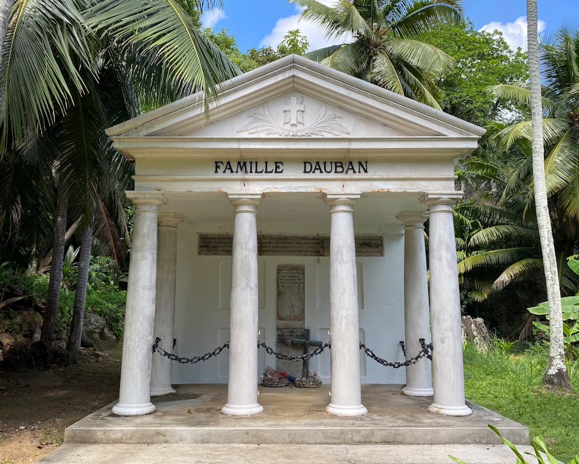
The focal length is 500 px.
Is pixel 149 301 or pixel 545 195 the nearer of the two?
pixel 149 301

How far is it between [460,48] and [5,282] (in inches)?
1010

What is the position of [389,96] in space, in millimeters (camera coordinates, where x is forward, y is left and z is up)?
(8555, -1693, 2291)

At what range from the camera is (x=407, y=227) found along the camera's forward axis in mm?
10484

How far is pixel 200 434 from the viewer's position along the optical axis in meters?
7.32

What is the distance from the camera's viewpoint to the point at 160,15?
7629 mm

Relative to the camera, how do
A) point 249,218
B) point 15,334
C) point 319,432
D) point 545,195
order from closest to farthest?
point 319,432 < point 249,218 < point 545,195 < point 15,334

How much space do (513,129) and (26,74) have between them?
1671 cm

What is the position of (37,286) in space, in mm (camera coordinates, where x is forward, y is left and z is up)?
(19828, 9883, -2149)

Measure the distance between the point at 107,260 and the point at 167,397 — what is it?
1927cm

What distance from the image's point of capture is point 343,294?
27.9ft

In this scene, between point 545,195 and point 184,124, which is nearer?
point 184,124

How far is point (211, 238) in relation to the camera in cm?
1211

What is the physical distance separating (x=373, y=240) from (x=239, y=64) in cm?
1665

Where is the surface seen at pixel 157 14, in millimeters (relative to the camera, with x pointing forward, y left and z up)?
(7656, 1998, 3307)

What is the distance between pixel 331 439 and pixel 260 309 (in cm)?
488

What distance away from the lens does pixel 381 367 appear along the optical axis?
11.6 m

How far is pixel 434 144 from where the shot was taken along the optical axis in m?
8.51

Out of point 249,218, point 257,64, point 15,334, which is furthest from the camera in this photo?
point 257,64

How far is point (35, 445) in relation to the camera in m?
7.93

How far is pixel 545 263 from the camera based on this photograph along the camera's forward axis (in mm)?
13531

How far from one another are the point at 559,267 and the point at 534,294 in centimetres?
331

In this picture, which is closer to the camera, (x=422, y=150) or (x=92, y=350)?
(x=422, y=150)
